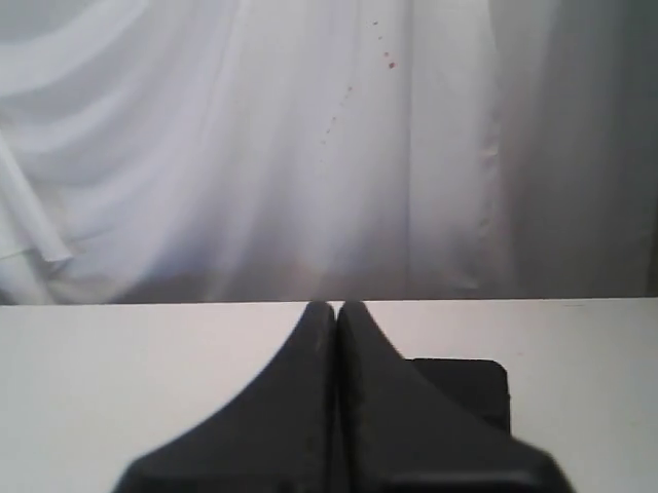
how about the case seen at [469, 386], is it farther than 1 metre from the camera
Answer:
No.
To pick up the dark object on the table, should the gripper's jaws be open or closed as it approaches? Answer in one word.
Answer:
Open
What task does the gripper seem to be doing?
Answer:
Approaching a black object on the table
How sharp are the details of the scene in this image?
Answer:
The image is rather soft and slightly blurry, with little fine detail.
